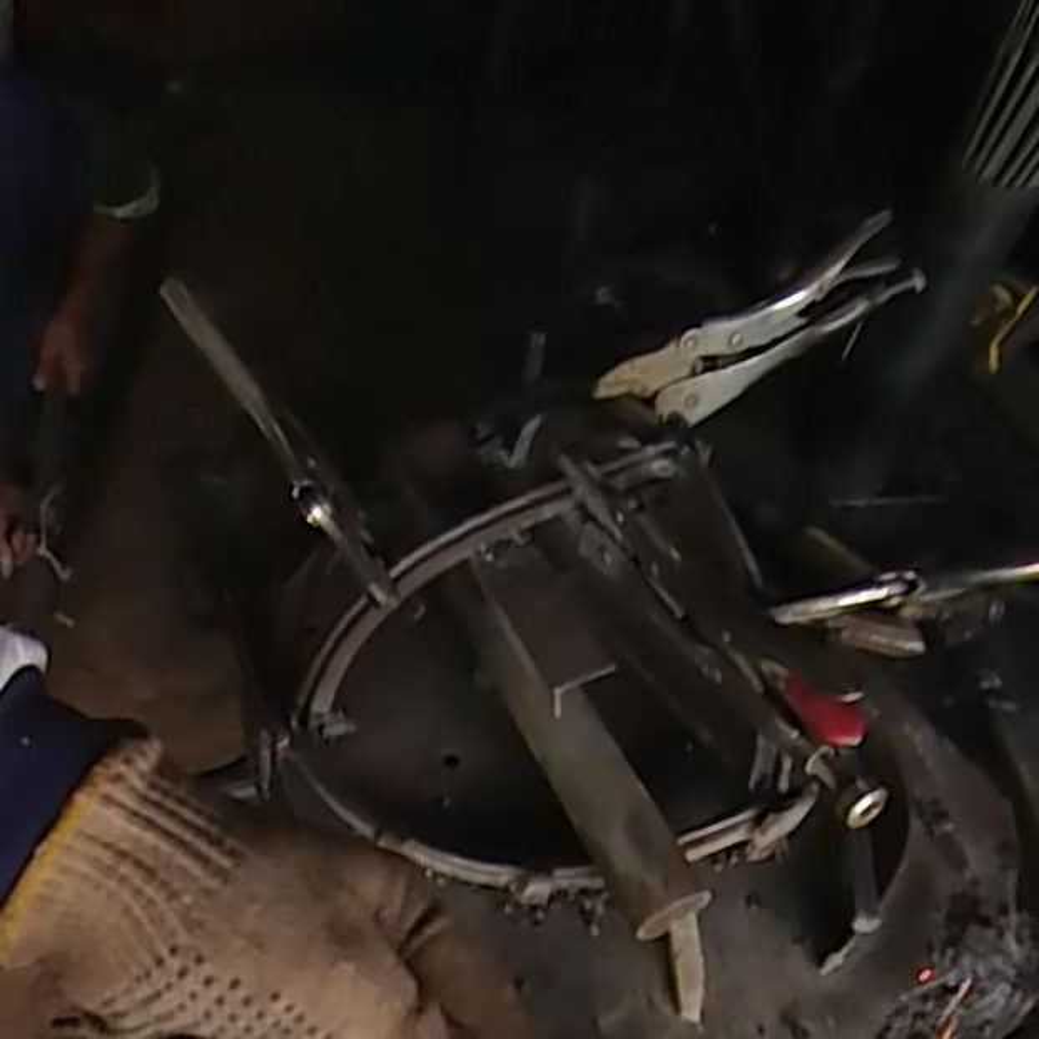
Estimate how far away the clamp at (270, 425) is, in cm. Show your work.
Opposite edges: (159, 290), (395, 601)
Real span across the line of sight ~ 16.1 cm
Span in the image = sqrt((395 - 159)**2 + (601 - 290)**2) = 390 px
Focal length ~ 1020 px
Depth = focal length * real span / span in the image = 1020 * 16.1 / 390 = 42.1 cm
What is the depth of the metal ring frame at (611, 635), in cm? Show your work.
Opposite edges: (305, 776), (757, 565)
Real span across the line of sight ~ 20.5 cm
Span in the image = sqrt((757 - 305)**2 + (776 - 565)**2) = 499 px
Depth = focal length * real span / span in the image = 1020 * 20.5 / 499 = 41.9 cm
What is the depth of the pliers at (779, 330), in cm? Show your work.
Opposite edges: (594, 397), (889, 224)
Real span across the line of sight ~ 16.0 cm
Span in the image = sqrt((889 - 594)**2 + (397 - 224)**2) = 342 px
Depth = focal length * real span / span in the image = 1020 * 16.0 / 342 = 47.7 cm
